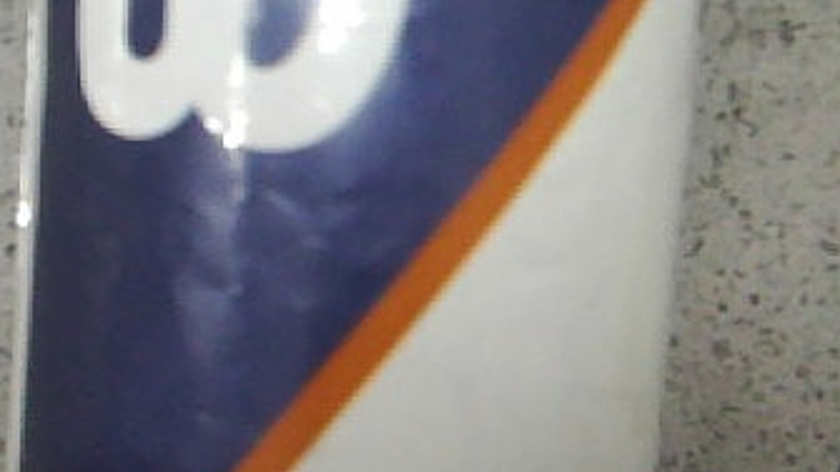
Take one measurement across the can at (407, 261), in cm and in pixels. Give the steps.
Actual span ≈ 6.1 cm
Edges: (26, 244), (667, 274)
Span in pixels = √((667 − 26)² + (274 − 244)²) = 642 px
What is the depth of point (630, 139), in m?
0.11
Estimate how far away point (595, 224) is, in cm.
11.1
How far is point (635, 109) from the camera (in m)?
0.11
